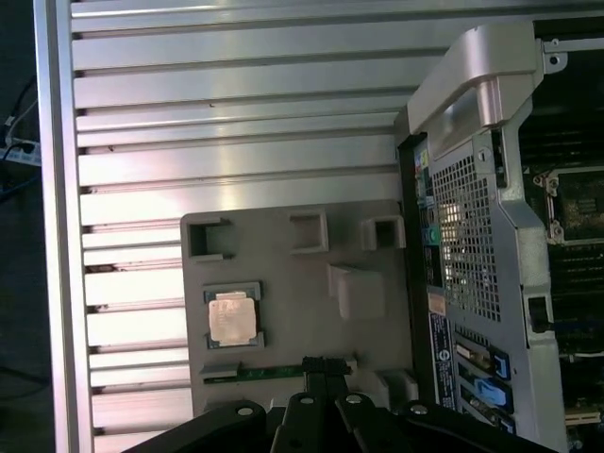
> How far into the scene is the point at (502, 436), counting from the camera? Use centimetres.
9.6 cm.
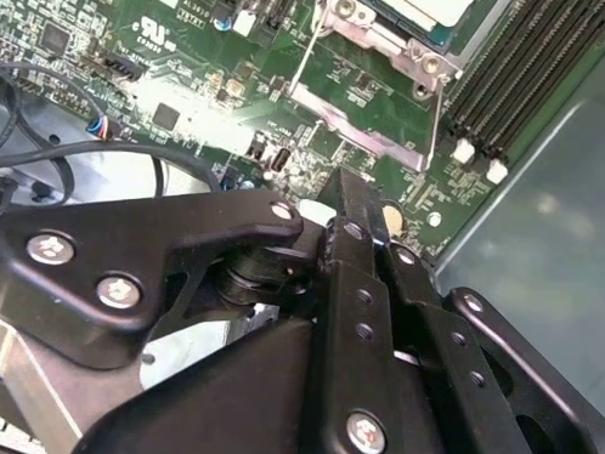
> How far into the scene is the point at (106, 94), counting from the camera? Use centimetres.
23.4 cm.
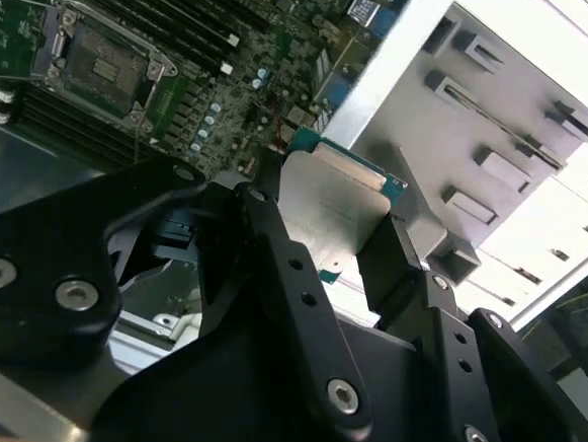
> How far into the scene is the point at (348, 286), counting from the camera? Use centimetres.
46.6 cm.
